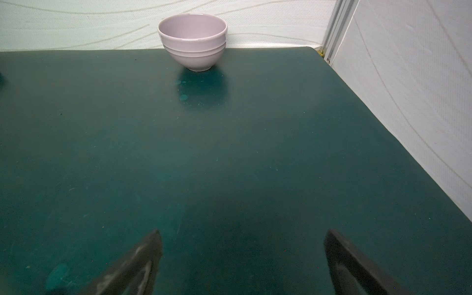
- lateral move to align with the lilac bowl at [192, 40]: left by 0.08 meters
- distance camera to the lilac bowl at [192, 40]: 0.27 meters
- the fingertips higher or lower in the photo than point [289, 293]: higher
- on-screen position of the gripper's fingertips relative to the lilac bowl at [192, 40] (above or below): below
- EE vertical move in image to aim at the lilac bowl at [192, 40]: up
